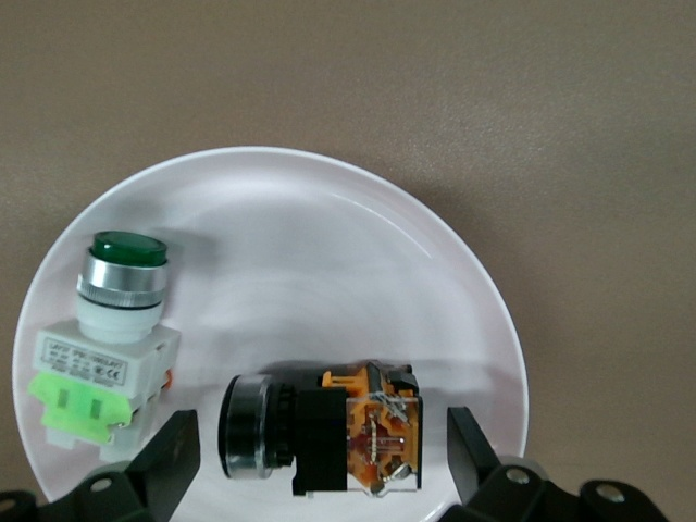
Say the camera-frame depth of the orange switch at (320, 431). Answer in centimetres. 13.8
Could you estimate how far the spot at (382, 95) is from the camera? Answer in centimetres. 14.8
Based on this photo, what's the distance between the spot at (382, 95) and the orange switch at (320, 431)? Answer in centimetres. 11.7
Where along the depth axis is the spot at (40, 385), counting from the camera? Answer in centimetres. 14.1
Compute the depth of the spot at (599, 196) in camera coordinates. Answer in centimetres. 14.9
